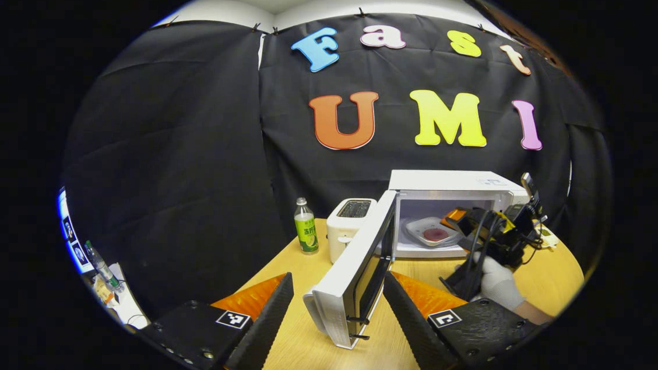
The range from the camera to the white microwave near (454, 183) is 0.412 meters.
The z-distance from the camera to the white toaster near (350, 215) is 0.493 meters.
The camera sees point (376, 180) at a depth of 0.772 meters.
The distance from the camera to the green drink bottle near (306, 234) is 0.538 meters.
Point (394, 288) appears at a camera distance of 0.108 meters.
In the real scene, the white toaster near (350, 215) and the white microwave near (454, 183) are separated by 0.303 meters, point to point.
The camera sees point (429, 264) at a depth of 0.421 meters.
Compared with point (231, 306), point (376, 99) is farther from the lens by 0.624 meters.
